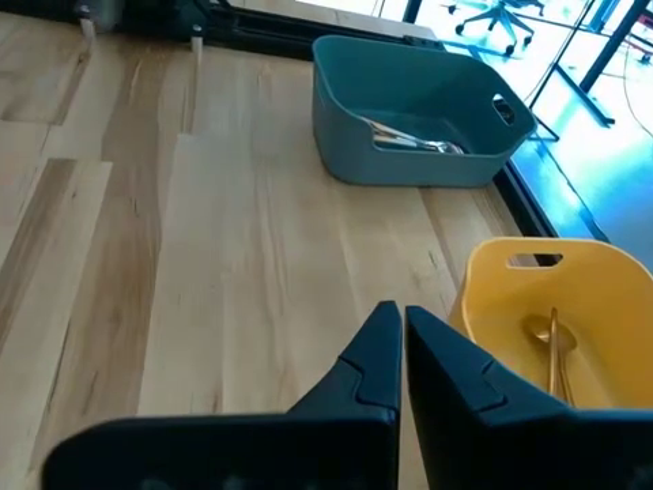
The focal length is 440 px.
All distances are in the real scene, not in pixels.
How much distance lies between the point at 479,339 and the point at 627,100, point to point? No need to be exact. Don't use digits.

three hundred forty-seven centimetres

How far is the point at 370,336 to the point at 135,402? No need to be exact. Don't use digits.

twenty-two centimetres

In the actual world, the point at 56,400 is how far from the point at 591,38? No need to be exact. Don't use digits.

three hundred ninety-seven centimetres

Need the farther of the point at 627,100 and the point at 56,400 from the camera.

the point at 627,100

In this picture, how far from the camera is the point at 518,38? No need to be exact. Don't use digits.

three hundred twelve centimetres

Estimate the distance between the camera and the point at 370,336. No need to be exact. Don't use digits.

eight centimetres

